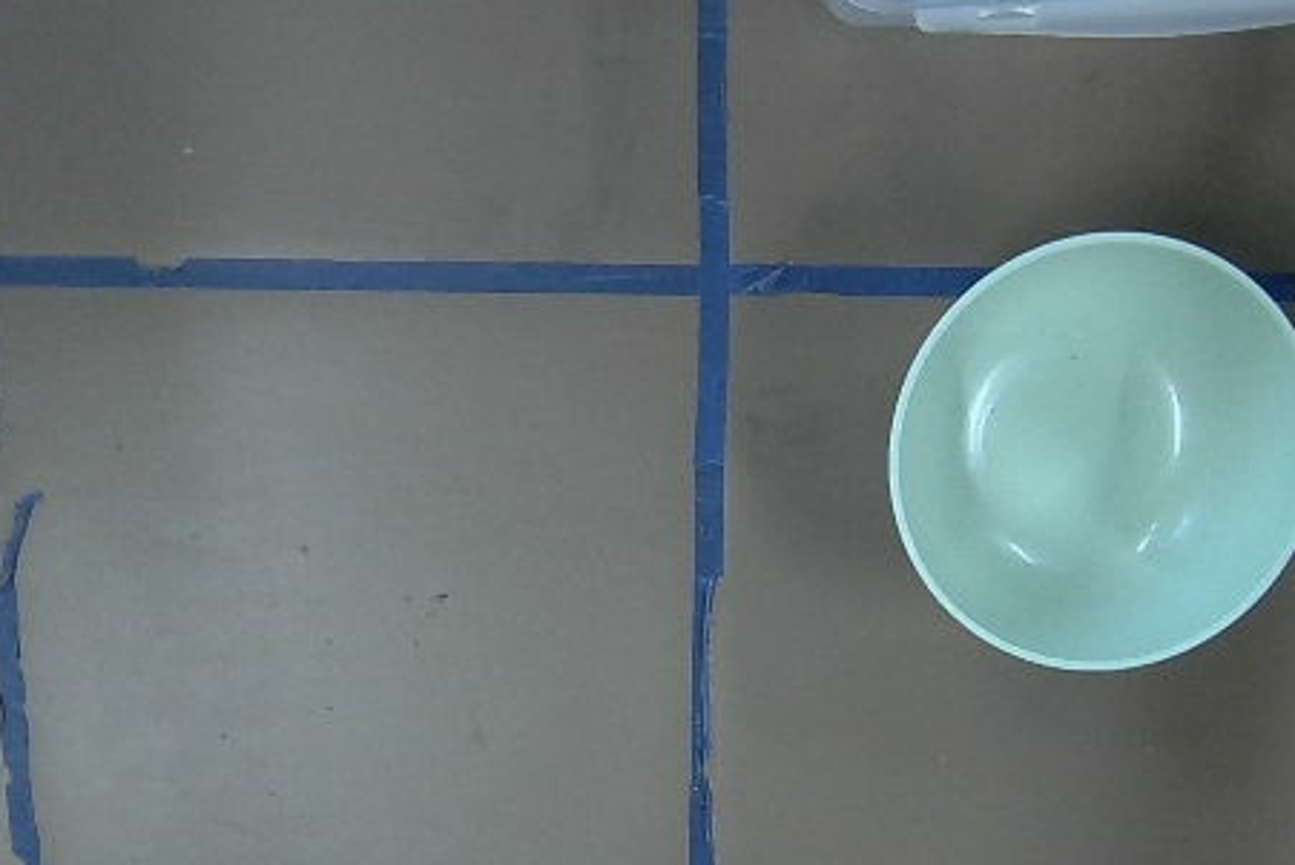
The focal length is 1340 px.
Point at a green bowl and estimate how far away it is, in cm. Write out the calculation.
Position in the image: (1106, 418)
Opposite edges: (1106, 234), (1106, 668)
Apparent size = 668 - 234 = 434 px
Real size ≈ 13.5 cm
Depth = focal length · real size / apparent size = 1340 · 13.5 / 434 = 41.7 cm
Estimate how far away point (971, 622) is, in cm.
42.3
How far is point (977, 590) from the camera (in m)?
0.439
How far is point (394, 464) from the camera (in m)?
0.462
